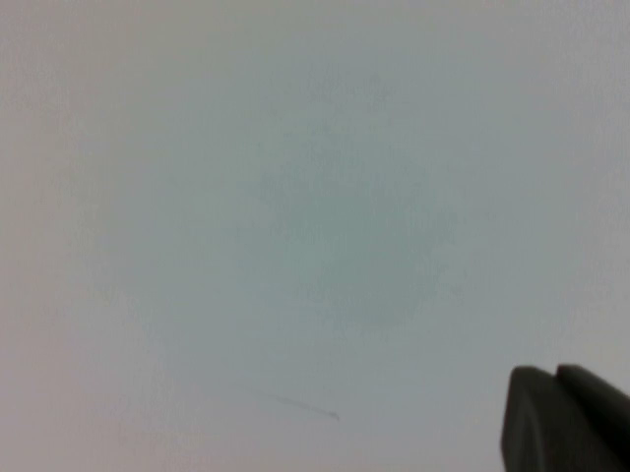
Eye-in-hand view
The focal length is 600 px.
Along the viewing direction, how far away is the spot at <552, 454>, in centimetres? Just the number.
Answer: 8.4
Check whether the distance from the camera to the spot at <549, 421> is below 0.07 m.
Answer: nope
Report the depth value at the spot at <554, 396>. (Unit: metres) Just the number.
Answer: 0.100
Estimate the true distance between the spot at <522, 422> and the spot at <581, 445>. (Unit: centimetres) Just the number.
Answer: 1.9
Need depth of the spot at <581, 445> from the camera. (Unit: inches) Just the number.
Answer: 3.4
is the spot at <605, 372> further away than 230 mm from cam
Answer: yep
